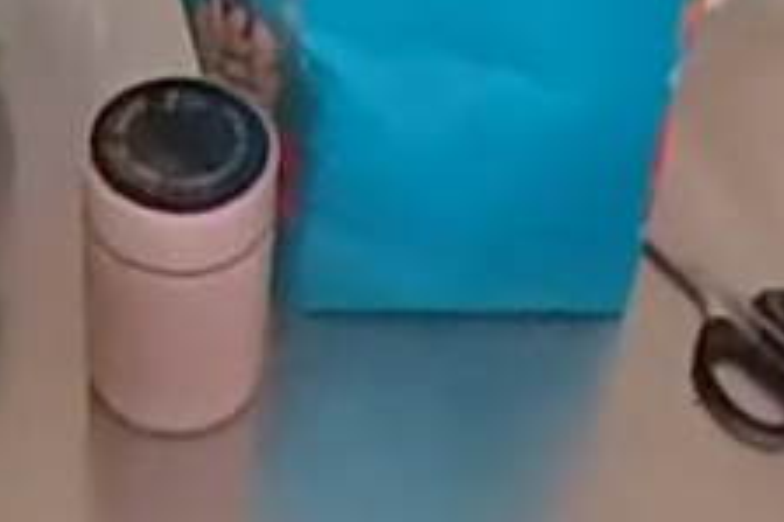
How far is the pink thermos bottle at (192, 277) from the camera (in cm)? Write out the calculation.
Edges: (181, 75), (181, 436)
Real size ~ 12.4 cm
Apparent size = 436 - 75 = 361 px
Focal length ~ 2020 px
Depth = focal length * real size / apparent size = 2020 * 12.4 / 361 = 69.4 cm
